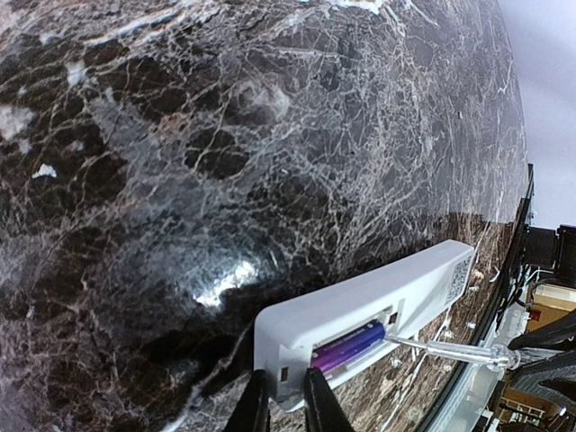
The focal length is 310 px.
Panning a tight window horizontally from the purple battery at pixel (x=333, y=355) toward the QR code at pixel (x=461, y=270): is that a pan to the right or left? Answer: right
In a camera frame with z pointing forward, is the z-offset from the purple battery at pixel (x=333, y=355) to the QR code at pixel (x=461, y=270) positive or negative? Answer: positive
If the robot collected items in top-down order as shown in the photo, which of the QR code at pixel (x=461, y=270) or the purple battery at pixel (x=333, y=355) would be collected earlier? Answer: the QR code
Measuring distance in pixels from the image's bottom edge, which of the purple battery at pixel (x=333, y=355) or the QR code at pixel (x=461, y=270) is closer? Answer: the purple battery
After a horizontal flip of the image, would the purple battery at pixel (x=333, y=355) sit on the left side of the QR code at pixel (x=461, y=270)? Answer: no
